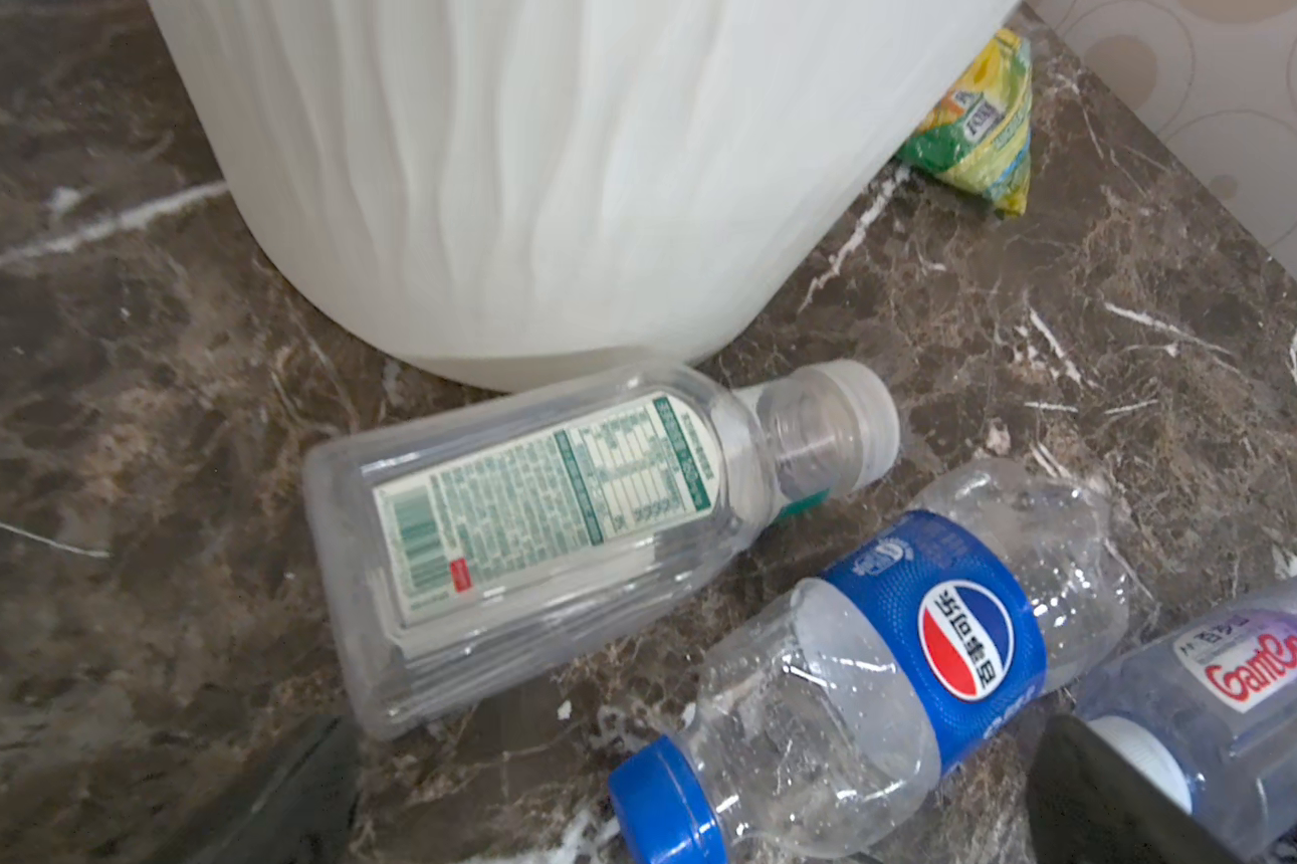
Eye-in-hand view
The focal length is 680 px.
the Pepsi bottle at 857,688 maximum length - 6.1 inches
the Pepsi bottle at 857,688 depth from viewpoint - 6.4 inches
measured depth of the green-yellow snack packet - 13.1 inches
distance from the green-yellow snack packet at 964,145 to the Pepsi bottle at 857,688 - 10.3 inches
